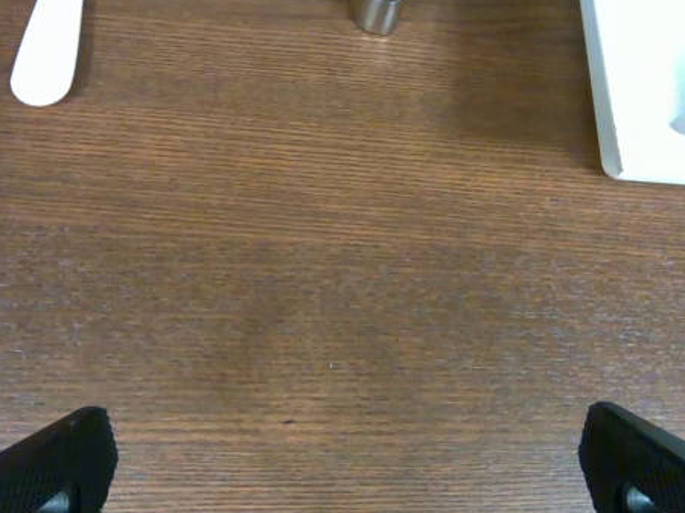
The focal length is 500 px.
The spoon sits 18.7 centimeters from the gripper's fingertips.
